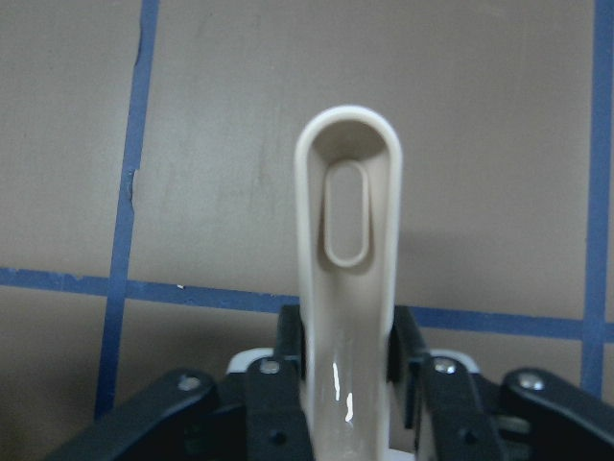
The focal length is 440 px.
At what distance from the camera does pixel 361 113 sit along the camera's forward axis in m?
0.14

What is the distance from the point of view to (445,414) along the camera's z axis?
0.09 meters

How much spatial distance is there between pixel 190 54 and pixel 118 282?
0.13 m

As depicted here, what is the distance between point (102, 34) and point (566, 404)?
0.28 metres

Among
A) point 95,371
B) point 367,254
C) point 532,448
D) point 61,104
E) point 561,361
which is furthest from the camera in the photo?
point 61,104

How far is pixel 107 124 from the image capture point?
0.25 metres

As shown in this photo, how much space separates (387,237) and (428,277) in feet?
0.25

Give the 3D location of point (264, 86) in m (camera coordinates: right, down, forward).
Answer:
(-0.026, -0.078, 0.242)

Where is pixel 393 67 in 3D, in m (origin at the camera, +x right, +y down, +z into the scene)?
(0.044, -0.086, 0.235)

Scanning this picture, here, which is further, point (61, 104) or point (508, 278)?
point (61, 104)

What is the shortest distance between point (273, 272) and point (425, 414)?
0.14 m

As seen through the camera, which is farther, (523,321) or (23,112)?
(23,112)

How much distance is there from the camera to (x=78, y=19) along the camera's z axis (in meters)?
0.26

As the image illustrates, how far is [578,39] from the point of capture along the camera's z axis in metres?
0.23

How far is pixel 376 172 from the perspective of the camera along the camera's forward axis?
167 mm

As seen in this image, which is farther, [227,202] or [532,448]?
[227,202]

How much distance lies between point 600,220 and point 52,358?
28.8 cm

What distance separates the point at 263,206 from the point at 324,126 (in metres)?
0.10

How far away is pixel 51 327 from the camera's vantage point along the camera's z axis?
237 millimetres

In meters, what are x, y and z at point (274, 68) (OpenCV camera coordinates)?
(-0.020, -0.088, 0.243)

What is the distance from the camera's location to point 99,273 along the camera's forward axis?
0.784ft

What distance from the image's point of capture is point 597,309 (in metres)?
0.21

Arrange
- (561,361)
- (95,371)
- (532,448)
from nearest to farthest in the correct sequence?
(532,448), (561,361), (95,371)
